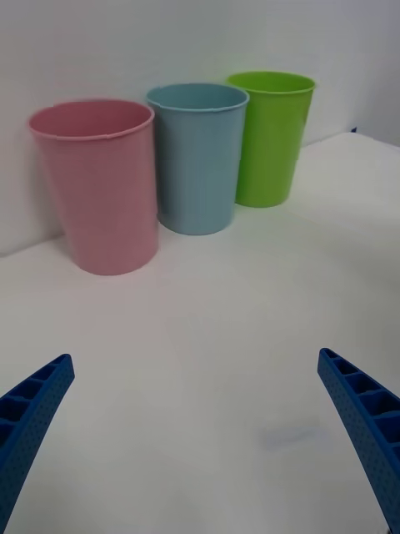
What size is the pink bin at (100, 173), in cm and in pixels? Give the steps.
Actual size ≈ 26.5 cm
Opposite edges: (91, 100), (96, 272)
Size in the image = √((96 - 91)² + (272 - 100)²) = 172 px
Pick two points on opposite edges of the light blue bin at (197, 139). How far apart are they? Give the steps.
Actual size ≈ 26.7 cm
Opposite edges: (197, 83), (197, 234)
Size in the image = 234 - 83 = 151 px
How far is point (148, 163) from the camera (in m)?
0.456
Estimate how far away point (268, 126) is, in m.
0.571
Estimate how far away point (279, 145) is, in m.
0.599
